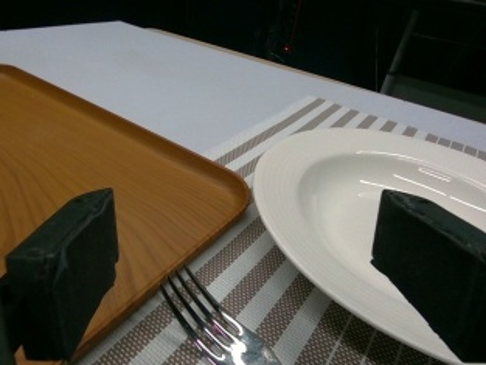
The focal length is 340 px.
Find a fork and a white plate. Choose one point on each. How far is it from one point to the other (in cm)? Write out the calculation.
Fork: pixel (235, 348), depth ~ 15.4 cm
White plate: pixel (325, 171), depth ~ 25.2 cm
Gap across the image ~ 11.2 cm
Depth gap = 25.2 - 15.4 = 9.8 cm
Total distance = sqrt(gap across the image**2 + depth gap**2) = sqrt(11.2**2 + 9.8**2) = 14.9 cm
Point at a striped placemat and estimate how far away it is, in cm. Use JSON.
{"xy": [320, 339], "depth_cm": 16.2}
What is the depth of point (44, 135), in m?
0.292
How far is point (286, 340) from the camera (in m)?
0.160
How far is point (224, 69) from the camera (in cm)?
51.7
